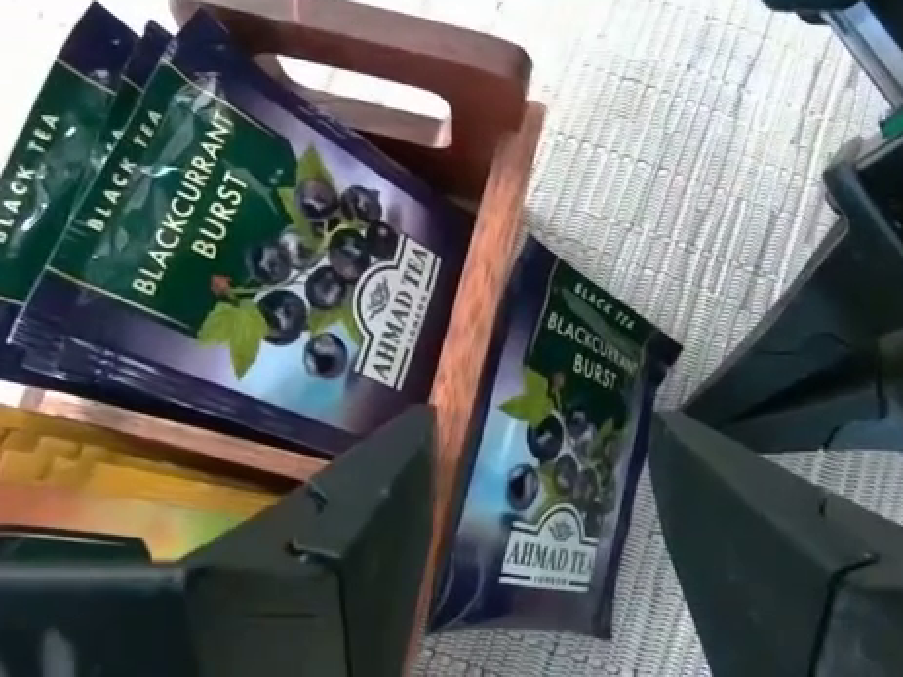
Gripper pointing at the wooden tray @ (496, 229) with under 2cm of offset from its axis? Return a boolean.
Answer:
False
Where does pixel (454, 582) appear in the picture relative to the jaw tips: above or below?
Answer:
Below.
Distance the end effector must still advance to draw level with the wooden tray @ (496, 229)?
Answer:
2.5cm.
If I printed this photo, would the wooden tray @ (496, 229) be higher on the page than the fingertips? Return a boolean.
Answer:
True.
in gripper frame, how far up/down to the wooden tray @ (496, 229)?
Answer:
Up 3.2cm.
